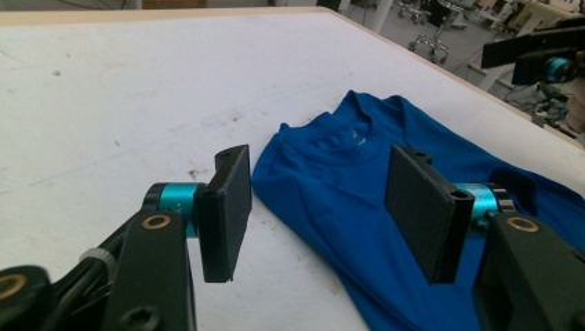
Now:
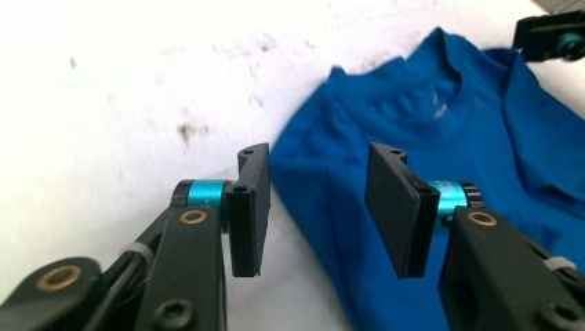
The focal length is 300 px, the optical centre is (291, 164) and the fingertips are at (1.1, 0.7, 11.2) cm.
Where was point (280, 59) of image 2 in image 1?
[246, 124]
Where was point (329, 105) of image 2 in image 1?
[281, 146]
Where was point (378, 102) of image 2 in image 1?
[316, 142]
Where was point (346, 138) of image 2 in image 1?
[296, 165]
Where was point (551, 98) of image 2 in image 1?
[439, 125]
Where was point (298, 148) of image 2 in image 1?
[268, 173]
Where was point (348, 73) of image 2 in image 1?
[292, 127]
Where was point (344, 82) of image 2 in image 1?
[289, 131]
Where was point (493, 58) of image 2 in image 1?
[390, 104]
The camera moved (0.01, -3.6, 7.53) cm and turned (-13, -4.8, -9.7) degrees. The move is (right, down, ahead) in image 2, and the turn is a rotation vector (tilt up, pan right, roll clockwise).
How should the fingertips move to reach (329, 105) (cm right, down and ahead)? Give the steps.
Same point in image 1: (281, 146)
Lens distortion: small
Without the rotation = (281, 146) rotated by (13, 4.8, 9.7) degrees = (315, 76)
Shift in y = 76 - 105 = -29 px
Pixels from centre = 76 - 164 = -88 px
Depth = (focal length * move down - pixels from centre * move ahead) / shift = (300 * (-3.6) - (-88) * 7.53) / (-29) = (-1080 - (-662.64)) / (-29) = -417.36 / (-29) = 14.4 cm
Right of the camera = (x - centre x) * depth / focal length = (329 - 291) * 14.4 / 300 = 1.8 cm
Down from the camera = (y - centre y) * depth / focal length = (105 - 164) * 14.4 / 300 = -2.8 cm
From the fingertips = (right, down, depth) - fingertips = (1.8, -2.8, 14.4) - (1.1, 0.7, 11.2) = (0.7, -3.5, 3.2) cm
Between the fingers? no
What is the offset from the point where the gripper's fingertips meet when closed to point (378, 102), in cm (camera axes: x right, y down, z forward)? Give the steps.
Same point in image 1: (316, 142)
Lens distortion: small
Without the rotation = (316, 142) rotated by (13, 4.8, 9.7) degrees = (353, 78)
Shift in x = 353 - 378 = -25 px
Pixels from centre = 353 - 291 = 62 px
Depth = (focal length * move right - pixels from centre * move ahead) / shift = (300 * 0.01 - 62 * 7.53) / (-25) = (3 - 466.86) / (-25) = -463.86 / (-25) = 18.6 cm
Right of the camera = (x - centre x) * depth / focal length = (378 - 291) * 18.6 / 300 = 5.4 cm
Down from the camera = (y - centre y) * depth / focal length = (102 - 164) * 18.6 / 300 = -3.8 cm
From the fingertips = (right, down, depth) - fingertips = (5.4, -3.8, 18.6) - (1.1, 0.7, 11.2) = (4.3, -4.5, 7.4) cm
Between the fingers? no
